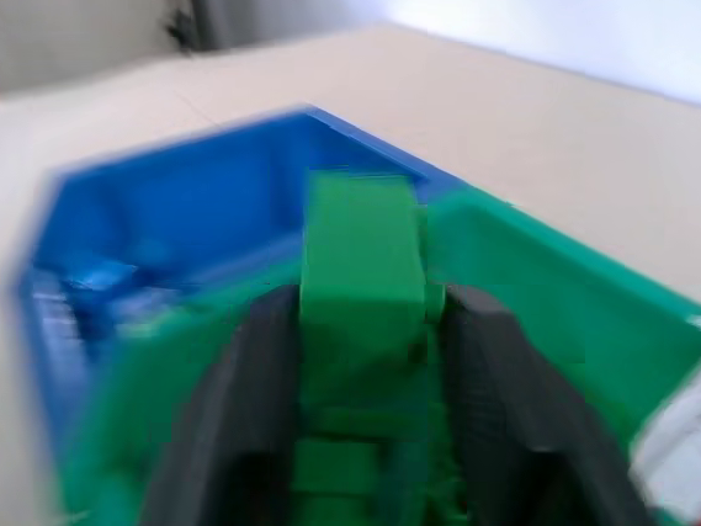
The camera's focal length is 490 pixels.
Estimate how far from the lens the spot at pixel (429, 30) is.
About 0.775 meters
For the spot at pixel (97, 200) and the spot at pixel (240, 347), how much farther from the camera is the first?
About 0.166 meters
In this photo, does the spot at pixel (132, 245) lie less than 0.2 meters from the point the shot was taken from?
No
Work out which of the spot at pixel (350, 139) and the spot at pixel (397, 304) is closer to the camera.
The spot at pixel (397, 304)
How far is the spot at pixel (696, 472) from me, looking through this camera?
About 0.114 meters
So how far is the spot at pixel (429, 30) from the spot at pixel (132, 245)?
About 0.680 meters
